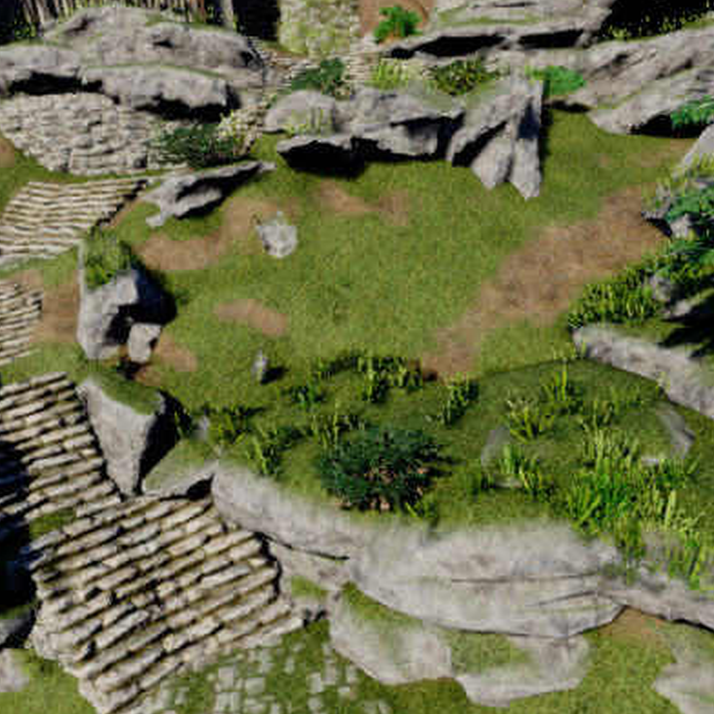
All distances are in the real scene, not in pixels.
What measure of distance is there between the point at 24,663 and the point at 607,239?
54.6 ft

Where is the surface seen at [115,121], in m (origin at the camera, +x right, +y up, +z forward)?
(-8.58, 8.14, 21.28)

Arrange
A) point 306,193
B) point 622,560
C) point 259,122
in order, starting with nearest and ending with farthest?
point 622,560, point 306,193, point 259,122

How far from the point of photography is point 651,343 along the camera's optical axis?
12.0m

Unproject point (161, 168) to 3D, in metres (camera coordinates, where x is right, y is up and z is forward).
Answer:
(-7.24, 6.72, 21.97)

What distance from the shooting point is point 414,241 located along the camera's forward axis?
1635cm

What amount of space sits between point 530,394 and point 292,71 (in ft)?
59.5

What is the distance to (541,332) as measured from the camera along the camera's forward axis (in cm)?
1434

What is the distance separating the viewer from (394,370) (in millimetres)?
13803

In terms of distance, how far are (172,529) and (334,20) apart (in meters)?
25.5

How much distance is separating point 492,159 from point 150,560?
46.2ft

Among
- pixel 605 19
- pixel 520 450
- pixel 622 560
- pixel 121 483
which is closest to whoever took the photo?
pixel 622 560

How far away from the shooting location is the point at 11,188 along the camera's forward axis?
20.0m

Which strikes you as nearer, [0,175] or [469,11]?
[0,175]

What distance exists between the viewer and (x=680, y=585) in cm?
692

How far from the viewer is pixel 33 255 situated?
16.8 meters

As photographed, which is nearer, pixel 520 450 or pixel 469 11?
pixel 520 450

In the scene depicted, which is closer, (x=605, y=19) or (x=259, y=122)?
(x=259, y=122)

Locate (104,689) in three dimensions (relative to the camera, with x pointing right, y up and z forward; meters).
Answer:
(-4.16, -5.49, 8.73)

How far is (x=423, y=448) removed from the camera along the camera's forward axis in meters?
9.48

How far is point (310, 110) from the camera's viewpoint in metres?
16.7

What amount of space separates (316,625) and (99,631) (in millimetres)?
3816

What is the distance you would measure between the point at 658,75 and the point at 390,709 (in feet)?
68.0
